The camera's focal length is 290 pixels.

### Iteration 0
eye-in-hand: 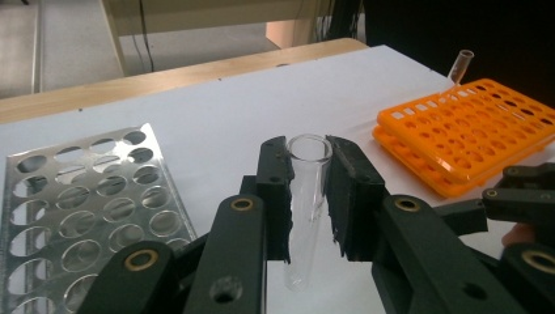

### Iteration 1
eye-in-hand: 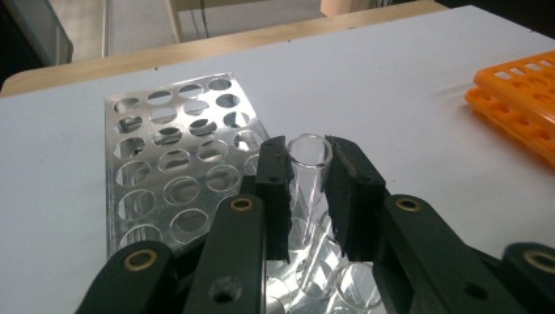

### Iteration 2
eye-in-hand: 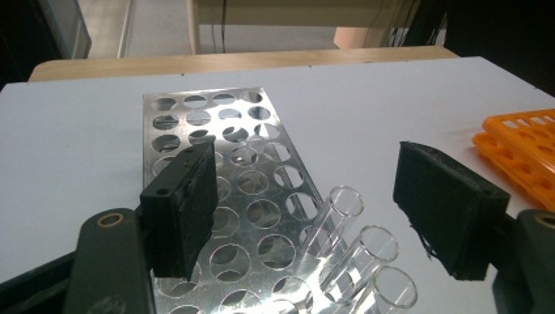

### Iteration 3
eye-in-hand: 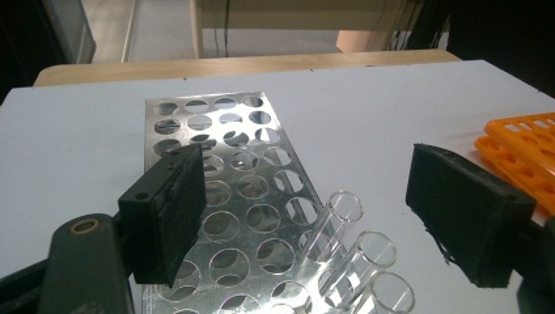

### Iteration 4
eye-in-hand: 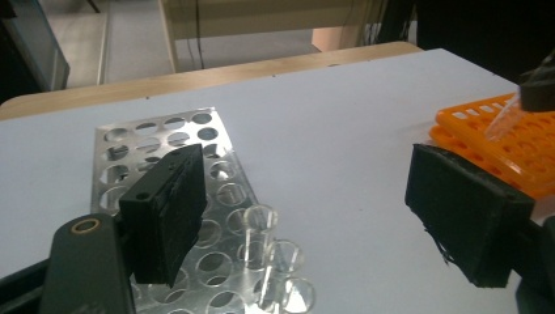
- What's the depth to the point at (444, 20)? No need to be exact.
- 48 in
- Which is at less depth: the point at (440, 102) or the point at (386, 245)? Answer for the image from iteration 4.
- the point at (386, 245)
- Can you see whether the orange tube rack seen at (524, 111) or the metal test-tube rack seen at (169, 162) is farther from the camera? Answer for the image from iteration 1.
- the orange tube rack
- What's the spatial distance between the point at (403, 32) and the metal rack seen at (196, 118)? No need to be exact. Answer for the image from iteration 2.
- 70 in
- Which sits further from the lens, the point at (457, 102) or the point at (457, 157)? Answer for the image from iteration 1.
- the point at (457, 102)
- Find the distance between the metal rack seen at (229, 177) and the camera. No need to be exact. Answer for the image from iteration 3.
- 7 in
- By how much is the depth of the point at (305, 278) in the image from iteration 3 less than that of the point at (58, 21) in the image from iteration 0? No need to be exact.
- 84 in
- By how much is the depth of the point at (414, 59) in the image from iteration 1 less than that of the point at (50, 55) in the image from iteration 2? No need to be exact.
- 30 in
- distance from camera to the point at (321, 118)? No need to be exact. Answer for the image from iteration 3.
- 14 in
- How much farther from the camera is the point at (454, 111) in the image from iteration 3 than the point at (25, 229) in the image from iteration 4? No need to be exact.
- 7 in
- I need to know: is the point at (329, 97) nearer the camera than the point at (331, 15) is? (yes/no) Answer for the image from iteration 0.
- yes
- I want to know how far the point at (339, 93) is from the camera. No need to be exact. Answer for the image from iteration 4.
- 18 in
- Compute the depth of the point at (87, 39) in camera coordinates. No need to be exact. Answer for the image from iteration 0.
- 81 in
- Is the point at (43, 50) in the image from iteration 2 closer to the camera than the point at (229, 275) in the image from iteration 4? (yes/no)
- no
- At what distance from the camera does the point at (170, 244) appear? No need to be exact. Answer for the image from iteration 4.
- 3 in
